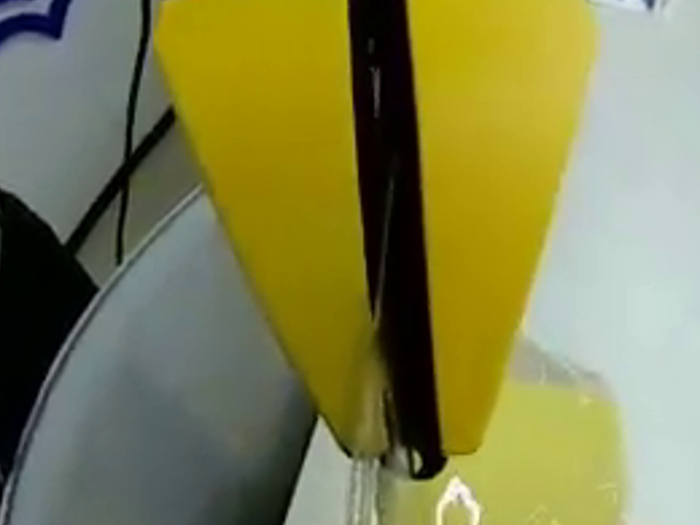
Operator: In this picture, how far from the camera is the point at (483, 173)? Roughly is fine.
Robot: roughly 6 cm
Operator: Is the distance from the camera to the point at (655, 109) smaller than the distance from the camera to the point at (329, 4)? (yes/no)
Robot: no
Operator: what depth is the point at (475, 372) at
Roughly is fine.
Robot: roughly 7 cm
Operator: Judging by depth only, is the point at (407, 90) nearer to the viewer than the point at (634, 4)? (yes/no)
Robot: yes
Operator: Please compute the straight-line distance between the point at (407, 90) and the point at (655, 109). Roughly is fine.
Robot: roughly 72 cm
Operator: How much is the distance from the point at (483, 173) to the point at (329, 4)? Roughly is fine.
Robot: roughly 3 cm
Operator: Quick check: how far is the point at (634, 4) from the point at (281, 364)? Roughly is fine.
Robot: roughly 86 cm
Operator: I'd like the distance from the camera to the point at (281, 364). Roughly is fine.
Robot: roughly 46 cm
